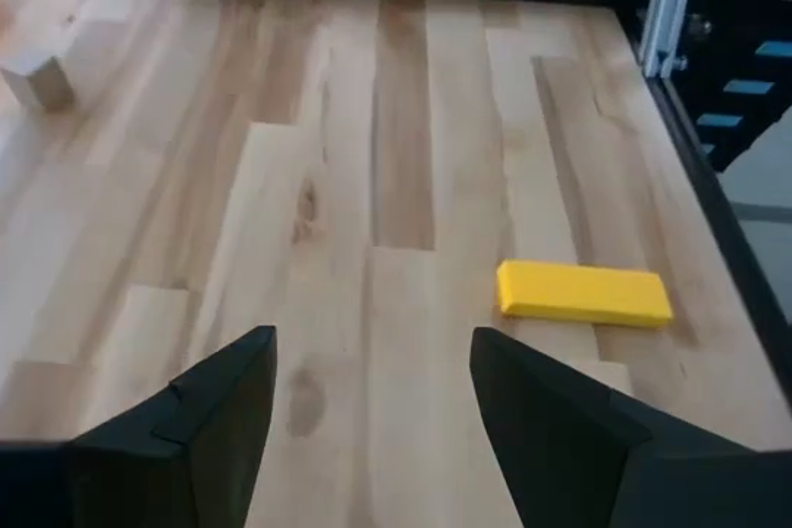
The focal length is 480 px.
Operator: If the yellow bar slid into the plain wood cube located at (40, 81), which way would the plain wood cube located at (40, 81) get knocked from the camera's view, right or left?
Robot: left
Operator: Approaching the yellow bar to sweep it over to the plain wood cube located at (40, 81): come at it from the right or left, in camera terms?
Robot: right
